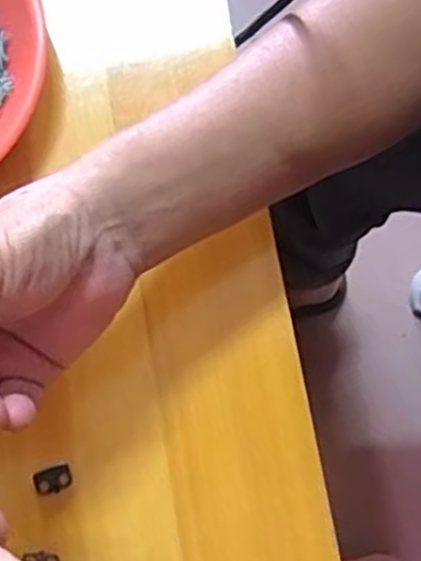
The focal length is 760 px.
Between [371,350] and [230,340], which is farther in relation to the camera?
[371,350]

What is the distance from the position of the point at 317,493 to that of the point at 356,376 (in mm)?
524

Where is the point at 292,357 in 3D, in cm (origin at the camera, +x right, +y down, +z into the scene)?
(4.2, 4.0, 39.1)

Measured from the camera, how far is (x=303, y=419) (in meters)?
0.39

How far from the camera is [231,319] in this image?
1.297 feet

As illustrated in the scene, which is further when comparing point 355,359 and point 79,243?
point 355,359

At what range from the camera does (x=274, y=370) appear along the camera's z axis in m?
0.39

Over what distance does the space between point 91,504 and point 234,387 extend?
0.09 metres

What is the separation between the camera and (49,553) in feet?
1.18

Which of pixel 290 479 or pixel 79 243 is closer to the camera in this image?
pixel 79 243

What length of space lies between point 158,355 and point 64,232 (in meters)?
0.12

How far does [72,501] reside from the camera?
0.37 meters

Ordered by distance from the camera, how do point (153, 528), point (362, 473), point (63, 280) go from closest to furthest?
point (63, 280) → point (153, 528) → point (362, 473)

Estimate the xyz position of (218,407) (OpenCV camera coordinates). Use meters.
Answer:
(0.004, 0.065, 0.385)

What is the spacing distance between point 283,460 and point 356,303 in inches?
21.11

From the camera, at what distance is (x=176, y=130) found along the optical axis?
0.33 meters

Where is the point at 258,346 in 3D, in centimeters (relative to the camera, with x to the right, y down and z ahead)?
(2.5, 3.5, 39.1)

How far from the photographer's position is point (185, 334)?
0.40 m

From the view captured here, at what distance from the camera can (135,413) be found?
15.06 inches

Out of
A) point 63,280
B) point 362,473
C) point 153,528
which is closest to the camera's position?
point 63,280

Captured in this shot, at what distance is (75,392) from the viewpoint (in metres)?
0.38

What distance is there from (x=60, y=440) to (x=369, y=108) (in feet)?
0.72

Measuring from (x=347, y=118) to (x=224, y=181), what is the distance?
2.68 inches
